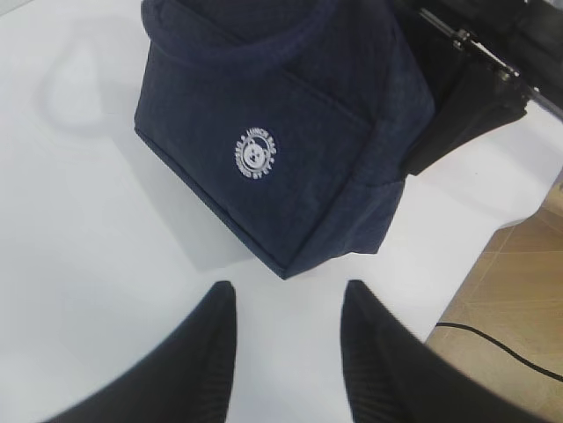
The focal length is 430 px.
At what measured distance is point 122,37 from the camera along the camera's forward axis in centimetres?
49.9

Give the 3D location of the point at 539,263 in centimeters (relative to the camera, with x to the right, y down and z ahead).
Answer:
(76.0, 19.7, 128.7)

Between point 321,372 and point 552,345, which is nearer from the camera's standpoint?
point 321,372

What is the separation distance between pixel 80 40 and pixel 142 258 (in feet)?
0.908

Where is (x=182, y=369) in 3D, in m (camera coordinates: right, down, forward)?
(-0.017, 0.030, 0.076)

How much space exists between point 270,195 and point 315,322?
0.531ft

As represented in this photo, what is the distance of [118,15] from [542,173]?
51.8 cm

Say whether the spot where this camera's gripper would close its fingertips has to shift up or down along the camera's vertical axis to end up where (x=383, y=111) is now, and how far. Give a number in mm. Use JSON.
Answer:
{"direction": "up", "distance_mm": 75}

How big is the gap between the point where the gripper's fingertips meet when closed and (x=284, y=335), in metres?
0.251

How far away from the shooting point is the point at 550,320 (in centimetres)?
120.0

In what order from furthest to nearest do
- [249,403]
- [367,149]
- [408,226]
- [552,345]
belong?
[552,345]
[408,226]
[249,403]
[367,149]

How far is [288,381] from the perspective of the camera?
0.341 metres

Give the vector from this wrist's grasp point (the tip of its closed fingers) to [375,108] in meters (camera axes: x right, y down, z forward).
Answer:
(0.041, -0.076, 0.082)

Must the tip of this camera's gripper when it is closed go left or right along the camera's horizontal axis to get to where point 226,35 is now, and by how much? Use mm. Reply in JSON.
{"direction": "left", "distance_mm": 32}

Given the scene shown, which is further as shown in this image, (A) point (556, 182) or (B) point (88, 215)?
(A) point (556, 182)

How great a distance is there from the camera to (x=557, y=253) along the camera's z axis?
1311mm

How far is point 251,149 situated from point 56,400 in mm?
235

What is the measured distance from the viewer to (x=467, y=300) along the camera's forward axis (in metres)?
1.202

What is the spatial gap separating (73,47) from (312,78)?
37.8cm

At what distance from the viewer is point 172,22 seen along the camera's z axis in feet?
0.820

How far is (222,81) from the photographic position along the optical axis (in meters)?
0.245

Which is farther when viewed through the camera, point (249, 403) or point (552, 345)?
point (552, 345)

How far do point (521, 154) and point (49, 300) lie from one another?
49.4 cm

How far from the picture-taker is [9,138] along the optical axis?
0.414 m

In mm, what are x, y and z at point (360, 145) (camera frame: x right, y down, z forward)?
(38, -25, 211)

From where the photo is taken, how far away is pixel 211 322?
93 mm

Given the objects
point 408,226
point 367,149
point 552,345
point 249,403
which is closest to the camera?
point 367,149
